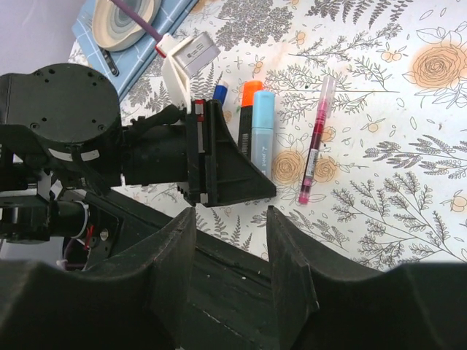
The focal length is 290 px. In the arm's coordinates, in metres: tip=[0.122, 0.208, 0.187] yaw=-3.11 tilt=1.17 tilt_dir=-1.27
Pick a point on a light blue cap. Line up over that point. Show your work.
Light blue cap: at (263, 98)
Where the gripper would land: (325, 229)
Offset right in the picture ≈ -0.048 m
Offset up in the picture ≈ 0.145 m
Picture right, in the arm's axes = (cos(yaw), sin(yaw)) = (cos(-3.11), sin(-3.11)) = (-1.000, -0.032)
Picture up, in the arm's axes = (-sin(yaw), cos(yaw)) = (0.032, -1.000)
Move = offset right × picture right + offset up × picture up = -0.048 × (-1.000, -0.032) + 0.145 × (0.032, -1.000) = (0.053, -0.143) m
Target = tip + move = (0.122, 0.208) + (0.053, -0.143) = (0.175, 0.065) m
Distance to move = √(0.053² + (-0.143)²) = 0.153 m
Already lined up (within 0.02 m)? 0.153 ≥ 0.02, so no
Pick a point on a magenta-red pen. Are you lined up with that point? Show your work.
Magenta-red pen: at (328, 90)
Where the gripper would land: (325, 229)
Offset right in the picture ≈ 0.017 m
Offset up in the picture ≈ 0.148 m
Picture right, in the arm's axes = (cos(yaw), sin(yaw)) = (cos(-3.11), sin(-3.11)) = (-1.000, -0.032)
Picture up, in the arm's axes = (-sin(yaw), cos(yaw)) = (0.032, -1.000)
Move = offset right × picture right + offset up × picture up = 0.017 × (-1.000, -0.032) + 0.148 × (0.032, -1.000) = (-0.012, -0.149) m
Target = tip + move = (0.122, 0.208) + (-0.012, -0.149) = (0.110, 0.059) m
Distance to move = √((-0.012)² + (-0.149)²) = 0.149 m
Lined up (within 0.02 m)? 0.149 ≥ 0.02, so no
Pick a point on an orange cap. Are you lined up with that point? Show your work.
Orange cap: at (252, 87)
Where the gripper would land: (325, 229)
Offset right in the picture ≈ -0.072 m
Offset up in the picture ≈ 0.173 m
Picture right, in the arm's axes = (cos(yaw), sin(yaw)) = (cos(-3.11), sin(-3.11)) = (-1.000, -0.032)
Picture up, in the arm's axes = (-sin(yaw), cos(yaw)) = (0.032, -1.000)
Move = offset right × picture right + offset up × picture up = -0.072 × (-1.000, -0.032) + 0.173 × (0.032, -1.000) = (0.078, -0.171) m
Target = tip + move = (0.122, 0.208) + (0.078, -0.171) = (0.200, 0.037) m
Distance to move = √(0.078² + (-0.171)²) = 0.188 m
Lined up (within 0.02 m)? 0.188 ≥ 0.02, so no
